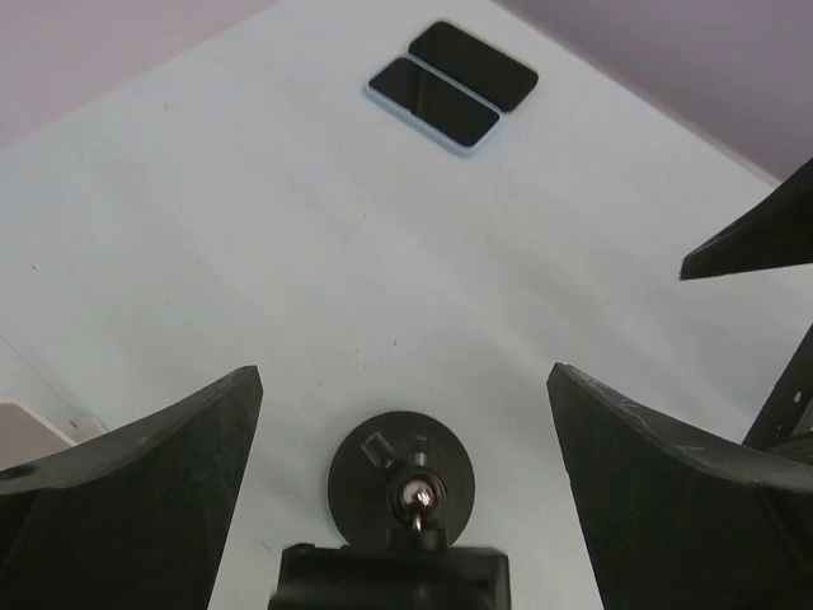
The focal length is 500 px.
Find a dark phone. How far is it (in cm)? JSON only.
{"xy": [452, 51], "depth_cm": 58.8}
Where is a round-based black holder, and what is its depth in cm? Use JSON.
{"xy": [357, 486], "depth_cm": 37.8}
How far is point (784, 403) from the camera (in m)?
0.445
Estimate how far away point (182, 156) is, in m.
0.503
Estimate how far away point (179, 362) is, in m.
0.414
